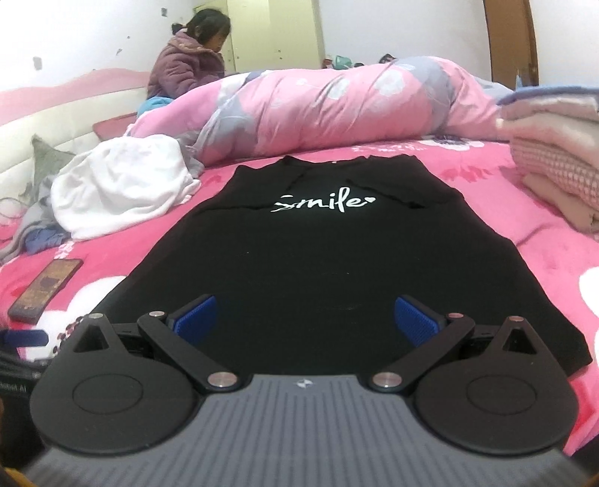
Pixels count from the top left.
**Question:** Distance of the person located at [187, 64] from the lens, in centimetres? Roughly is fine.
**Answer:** Close to 87 cm.

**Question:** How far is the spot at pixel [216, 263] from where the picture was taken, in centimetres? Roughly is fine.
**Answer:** Roughly 31 cm from the viewpoint.

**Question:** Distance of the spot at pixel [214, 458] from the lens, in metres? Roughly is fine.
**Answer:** About 0.03 m.

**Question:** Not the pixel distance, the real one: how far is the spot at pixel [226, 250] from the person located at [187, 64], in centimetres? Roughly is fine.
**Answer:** Around 93 cm.

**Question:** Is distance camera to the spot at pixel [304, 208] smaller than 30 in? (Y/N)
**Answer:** Y

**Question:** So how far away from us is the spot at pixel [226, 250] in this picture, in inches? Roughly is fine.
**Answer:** 13 in, roughly.

